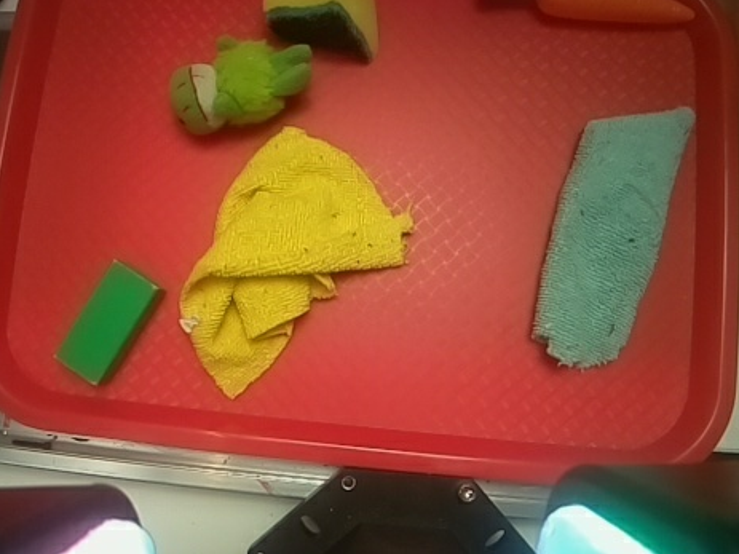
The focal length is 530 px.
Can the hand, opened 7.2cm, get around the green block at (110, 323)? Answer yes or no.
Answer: Yes
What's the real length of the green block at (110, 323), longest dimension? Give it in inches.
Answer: 2.5in
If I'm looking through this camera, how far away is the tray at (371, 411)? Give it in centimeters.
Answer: 28.6cm
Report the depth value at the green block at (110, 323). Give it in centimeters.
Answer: 27.9cm
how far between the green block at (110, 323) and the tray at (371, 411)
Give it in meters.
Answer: 0.147m
